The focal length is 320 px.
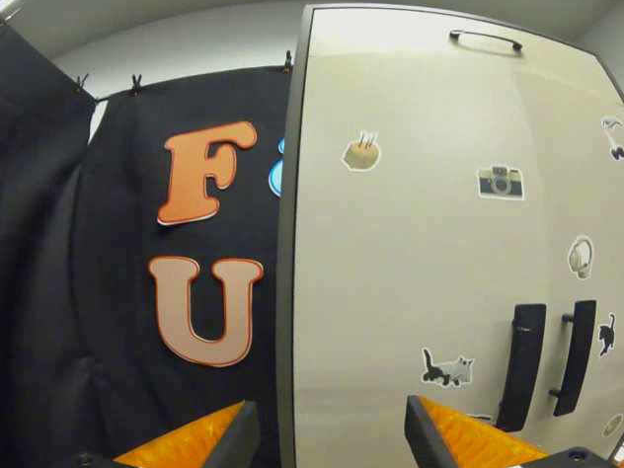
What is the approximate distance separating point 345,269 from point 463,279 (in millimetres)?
125

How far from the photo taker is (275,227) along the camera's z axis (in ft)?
2.83

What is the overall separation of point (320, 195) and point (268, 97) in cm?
82.1

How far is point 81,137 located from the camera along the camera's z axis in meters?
0.88

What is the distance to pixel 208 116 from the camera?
956mm

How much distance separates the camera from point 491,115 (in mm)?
329

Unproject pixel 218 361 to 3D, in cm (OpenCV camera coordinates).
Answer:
(-26.7, 39.9, 79.0)

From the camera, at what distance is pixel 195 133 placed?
0.93 meters

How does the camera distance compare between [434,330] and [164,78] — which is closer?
[434,330]

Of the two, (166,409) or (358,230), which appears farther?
(166,409)

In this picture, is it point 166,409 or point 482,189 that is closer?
point 482,189

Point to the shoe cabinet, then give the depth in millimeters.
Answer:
(410, 294), 301 millimeters

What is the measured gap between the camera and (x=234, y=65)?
1.03 m

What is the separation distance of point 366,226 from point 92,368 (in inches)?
38.38

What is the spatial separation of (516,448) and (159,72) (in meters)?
1.47

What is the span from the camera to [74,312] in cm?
74.3

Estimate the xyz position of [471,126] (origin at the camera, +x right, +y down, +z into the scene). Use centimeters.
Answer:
(18.8, -15.2, 32.8)

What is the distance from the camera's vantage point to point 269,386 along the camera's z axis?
2.556ft
